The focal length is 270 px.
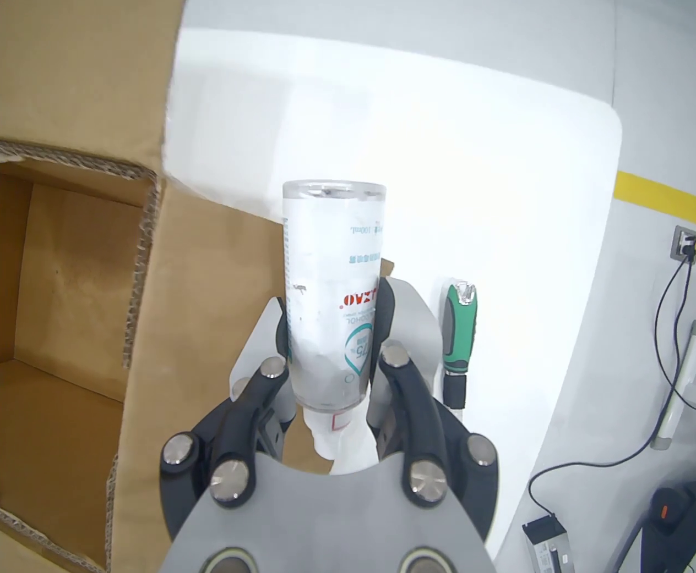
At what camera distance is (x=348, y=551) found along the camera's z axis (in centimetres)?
4.7

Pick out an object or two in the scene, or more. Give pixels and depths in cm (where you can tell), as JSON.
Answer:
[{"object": "clear bottle", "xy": [327, 245]}, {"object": "green-handled screwdriver", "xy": [458, 332], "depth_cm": 24.1}]

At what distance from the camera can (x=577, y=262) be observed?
0.256 meters

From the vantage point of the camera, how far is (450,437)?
0.243 feet

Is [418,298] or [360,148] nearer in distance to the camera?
[418,298]

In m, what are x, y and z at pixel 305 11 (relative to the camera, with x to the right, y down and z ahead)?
(-0.042, -0.272, 0.246)

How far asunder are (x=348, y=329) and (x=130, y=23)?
0.149 metres

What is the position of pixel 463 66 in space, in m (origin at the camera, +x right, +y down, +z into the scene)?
(0.111, -0.210, 0.246)

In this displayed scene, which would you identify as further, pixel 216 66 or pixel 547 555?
pixel 547 555

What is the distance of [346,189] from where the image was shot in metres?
0.090

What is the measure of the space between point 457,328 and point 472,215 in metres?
0.109

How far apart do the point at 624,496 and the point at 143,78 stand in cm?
152.7

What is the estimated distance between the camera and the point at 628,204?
81.2 centimetres

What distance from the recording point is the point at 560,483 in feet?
2.750

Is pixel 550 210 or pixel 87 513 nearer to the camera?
pixel 87 513

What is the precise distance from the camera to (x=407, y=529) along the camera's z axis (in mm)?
50

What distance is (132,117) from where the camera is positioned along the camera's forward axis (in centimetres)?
9.8

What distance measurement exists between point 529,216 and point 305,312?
0.257m
